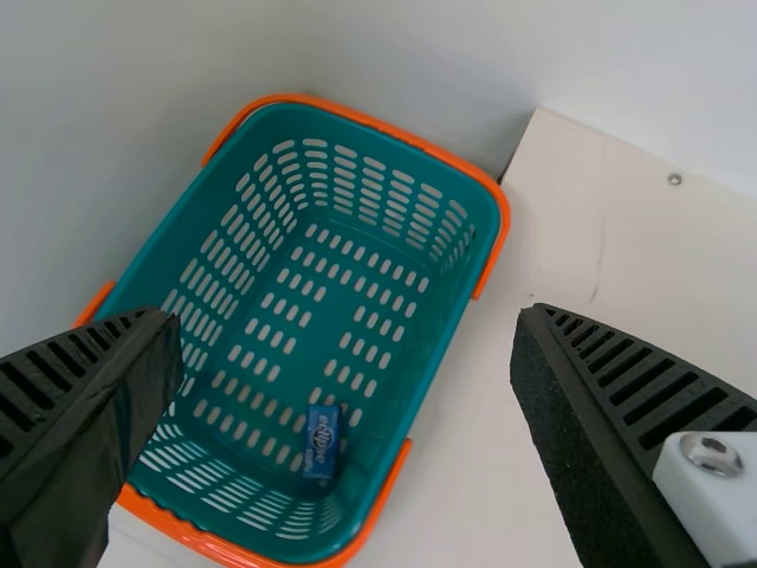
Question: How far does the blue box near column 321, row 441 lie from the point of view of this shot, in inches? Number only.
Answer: 19.8

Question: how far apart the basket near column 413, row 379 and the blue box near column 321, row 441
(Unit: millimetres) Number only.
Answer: 178

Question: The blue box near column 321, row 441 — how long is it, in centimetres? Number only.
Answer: 7.7

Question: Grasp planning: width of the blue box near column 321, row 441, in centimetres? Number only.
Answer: 3.8

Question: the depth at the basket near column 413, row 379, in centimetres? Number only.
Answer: 38.3

